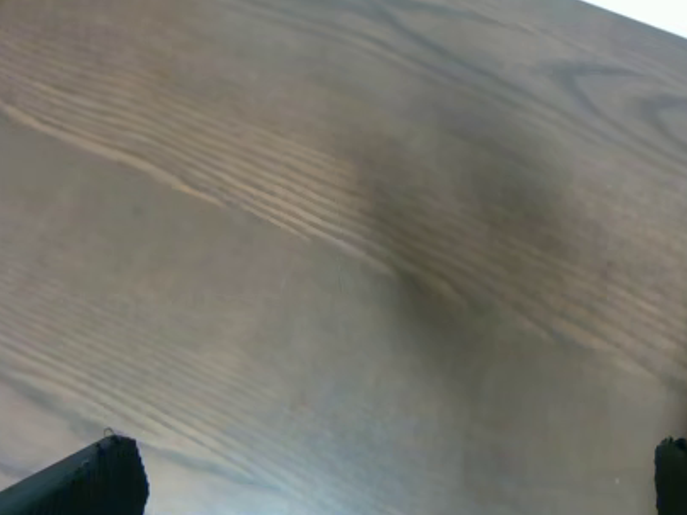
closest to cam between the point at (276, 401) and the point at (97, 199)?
the point at (276, 401)
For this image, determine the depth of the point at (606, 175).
roughly 18.7 inches
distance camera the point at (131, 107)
roughly 20.1 inches
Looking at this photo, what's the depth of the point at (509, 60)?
roughly 20.5 inches
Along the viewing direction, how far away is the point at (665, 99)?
roughly 19.7 inches
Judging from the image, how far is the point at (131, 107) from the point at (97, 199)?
roughly 3.6 inches
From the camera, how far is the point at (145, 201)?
roughly 18.7 inches
